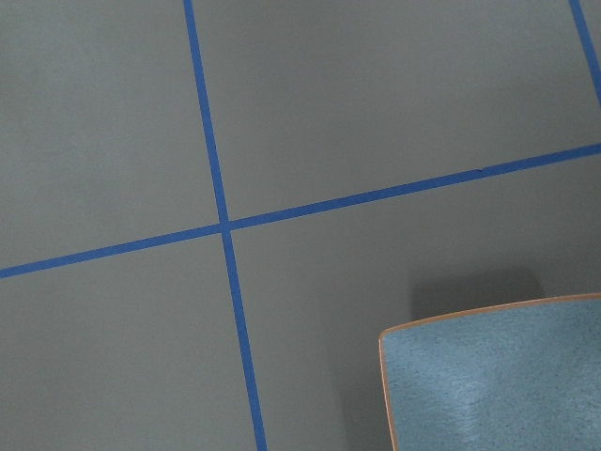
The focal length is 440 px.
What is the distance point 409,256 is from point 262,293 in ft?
0.511

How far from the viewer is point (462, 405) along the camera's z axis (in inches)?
14.69

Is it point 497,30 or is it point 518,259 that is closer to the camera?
point 518,259

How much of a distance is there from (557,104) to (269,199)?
309 millimetres

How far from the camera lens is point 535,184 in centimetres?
43.3

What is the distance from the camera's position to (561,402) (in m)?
0.361

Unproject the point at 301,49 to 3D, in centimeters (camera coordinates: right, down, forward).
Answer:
(0.2, -19.6, 48.0)

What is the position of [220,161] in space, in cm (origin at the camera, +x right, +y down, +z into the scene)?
(-8.8, -7.2, 47.7)

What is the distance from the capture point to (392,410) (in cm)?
36.9

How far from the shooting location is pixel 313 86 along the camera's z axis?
0.474 meters

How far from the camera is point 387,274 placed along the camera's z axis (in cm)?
44.1

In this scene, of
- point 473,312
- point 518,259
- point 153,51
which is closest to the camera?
point 473,312

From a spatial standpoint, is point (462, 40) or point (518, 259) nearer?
point (518, 259)

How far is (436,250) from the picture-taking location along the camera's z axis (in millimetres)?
438

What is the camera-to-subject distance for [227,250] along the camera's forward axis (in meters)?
0.464

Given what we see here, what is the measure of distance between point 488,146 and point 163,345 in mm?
395

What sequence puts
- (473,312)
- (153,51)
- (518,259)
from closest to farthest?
(473,312), (518,259), (153,51)

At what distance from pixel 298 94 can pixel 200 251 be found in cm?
20.0

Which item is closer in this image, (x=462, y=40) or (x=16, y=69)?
(x=462, y=40)

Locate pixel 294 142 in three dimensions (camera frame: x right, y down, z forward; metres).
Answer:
(-0.006, -0.091, 0.469)

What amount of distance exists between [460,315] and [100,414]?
381 mm

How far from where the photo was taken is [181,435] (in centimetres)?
44.8

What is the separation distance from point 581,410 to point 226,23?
1.685ft
